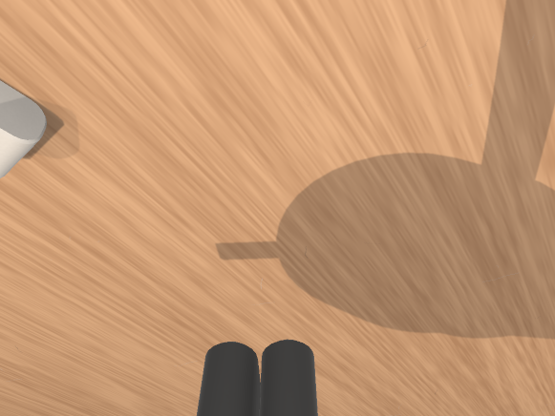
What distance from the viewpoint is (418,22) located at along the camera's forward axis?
14.5 cm

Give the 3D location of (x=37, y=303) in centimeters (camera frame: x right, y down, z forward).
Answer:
(-11.8, 4.7, 26.0)

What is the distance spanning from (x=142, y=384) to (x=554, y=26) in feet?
0.988

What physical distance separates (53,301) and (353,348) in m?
0.162

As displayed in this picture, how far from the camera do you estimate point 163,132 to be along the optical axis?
17.5cm

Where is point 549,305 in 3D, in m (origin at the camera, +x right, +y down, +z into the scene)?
(0.137, 0.049, 0.261)

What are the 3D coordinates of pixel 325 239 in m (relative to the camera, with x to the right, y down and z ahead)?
(0.020, 0.014, 0.220)

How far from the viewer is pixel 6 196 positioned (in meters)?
0.200

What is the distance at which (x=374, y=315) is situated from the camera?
0.268 m

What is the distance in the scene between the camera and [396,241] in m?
0.221

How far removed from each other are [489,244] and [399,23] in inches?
4.60

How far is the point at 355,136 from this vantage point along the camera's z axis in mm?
176

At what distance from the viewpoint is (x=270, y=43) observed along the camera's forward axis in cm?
15.0

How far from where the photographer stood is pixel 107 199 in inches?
7.92

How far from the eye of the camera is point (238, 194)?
19.8cm
